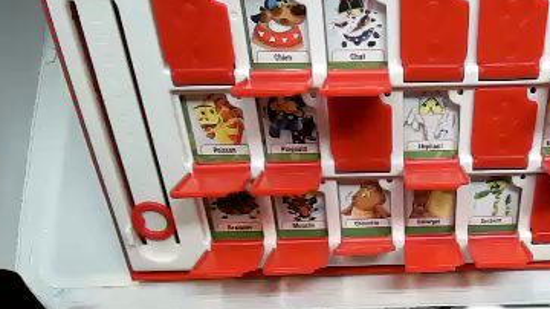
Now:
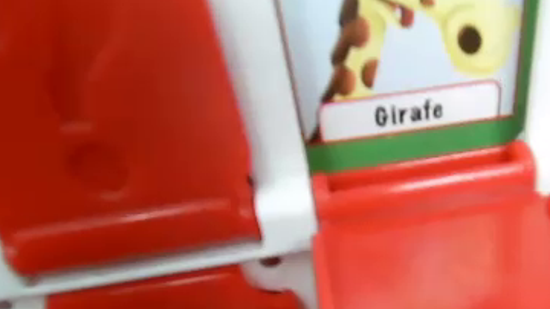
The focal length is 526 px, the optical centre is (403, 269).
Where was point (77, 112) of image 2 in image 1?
[512, 34]
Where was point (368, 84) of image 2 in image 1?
out of view
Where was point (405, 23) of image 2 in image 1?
out of view
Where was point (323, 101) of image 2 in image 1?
out of view
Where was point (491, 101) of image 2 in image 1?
out of view
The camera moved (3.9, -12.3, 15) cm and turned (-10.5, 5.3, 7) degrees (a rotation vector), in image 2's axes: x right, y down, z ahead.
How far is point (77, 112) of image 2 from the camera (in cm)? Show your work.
Match in image 1: (512, 34)
Lens distortion: small
Corrected for the turn = (512, 34) rotated by (10.5, -5.3, -7) degrees = (433, -99)
Shift in x = 433 − 77 = 356 px
Pixels from centre = 433 − 403 = 30 px
Depth = (focal length × move right − pixels from centre × move ahead) ÷ shift = (526 × 3.9 − 30 × 15) ÷ 356 = (2051.4 − 450) ÷ 356 = 1601.4 ÷ 356 = 4.5 cm
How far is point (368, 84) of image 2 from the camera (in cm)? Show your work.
Match in image 1: out of view, so can't triangulate
Depth by eye ≈ 5.8 cm
